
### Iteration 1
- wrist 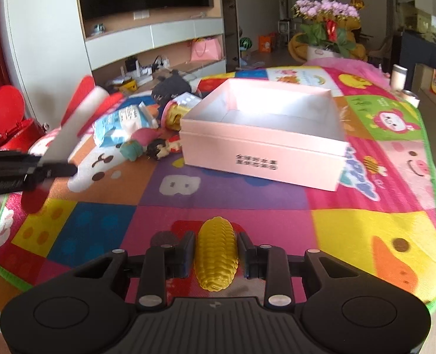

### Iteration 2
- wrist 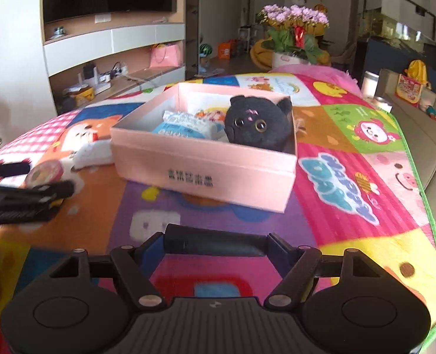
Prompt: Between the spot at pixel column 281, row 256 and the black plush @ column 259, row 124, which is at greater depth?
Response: I'd go with the black plush @ column 259, row 124.

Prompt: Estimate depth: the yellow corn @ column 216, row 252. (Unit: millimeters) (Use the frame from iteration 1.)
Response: Somewhere near 113 mm.

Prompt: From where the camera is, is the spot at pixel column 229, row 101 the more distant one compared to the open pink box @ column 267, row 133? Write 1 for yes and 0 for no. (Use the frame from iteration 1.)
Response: 1

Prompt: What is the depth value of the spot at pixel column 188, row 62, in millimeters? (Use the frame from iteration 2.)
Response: I'd say 2362 mm.

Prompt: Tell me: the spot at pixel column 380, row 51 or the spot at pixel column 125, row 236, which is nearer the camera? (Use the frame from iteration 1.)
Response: The spot at pixel column 125, row 236, I think.

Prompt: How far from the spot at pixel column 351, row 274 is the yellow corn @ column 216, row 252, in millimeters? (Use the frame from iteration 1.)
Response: ~70 mm

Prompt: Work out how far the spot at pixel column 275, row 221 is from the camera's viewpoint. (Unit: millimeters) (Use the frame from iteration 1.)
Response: Close to 214 mm.

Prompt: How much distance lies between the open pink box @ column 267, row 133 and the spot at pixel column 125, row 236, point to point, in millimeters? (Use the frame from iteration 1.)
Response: About 186 mm apart.

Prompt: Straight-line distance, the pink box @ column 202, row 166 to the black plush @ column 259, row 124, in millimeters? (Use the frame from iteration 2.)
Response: Close to 66 mm.

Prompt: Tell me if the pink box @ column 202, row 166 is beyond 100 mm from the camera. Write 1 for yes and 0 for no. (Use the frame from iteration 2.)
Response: 1

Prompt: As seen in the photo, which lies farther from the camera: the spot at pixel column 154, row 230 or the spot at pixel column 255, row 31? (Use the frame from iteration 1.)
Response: The spot at pixel column 255, row 31 is farther.

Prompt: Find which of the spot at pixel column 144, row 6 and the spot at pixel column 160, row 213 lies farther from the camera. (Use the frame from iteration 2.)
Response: The farther one is the spot at pixel column 144, row 6.

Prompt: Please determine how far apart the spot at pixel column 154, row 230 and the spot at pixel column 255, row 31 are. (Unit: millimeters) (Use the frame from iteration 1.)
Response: The distance is about 4394 mm.

